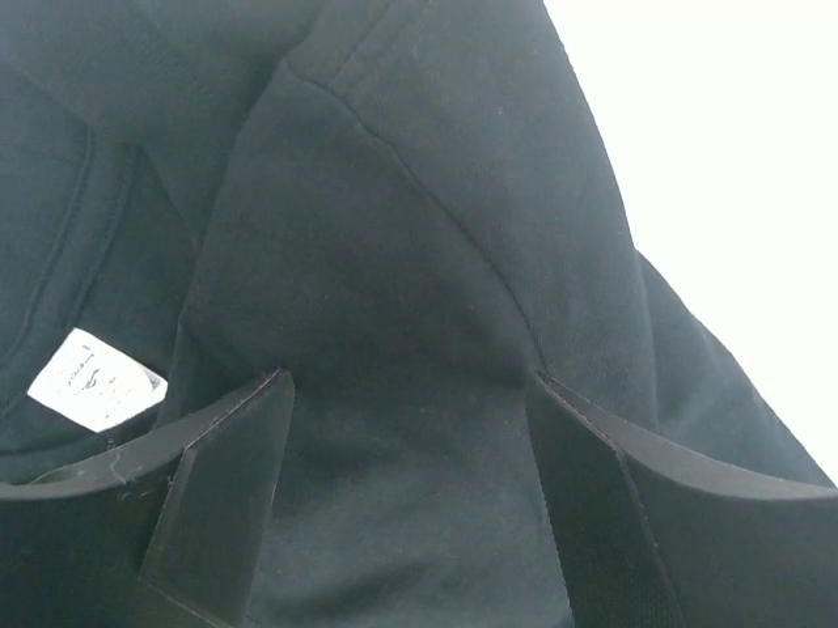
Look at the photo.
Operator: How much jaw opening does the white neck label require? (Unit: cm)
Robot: 2.6 centimeters.
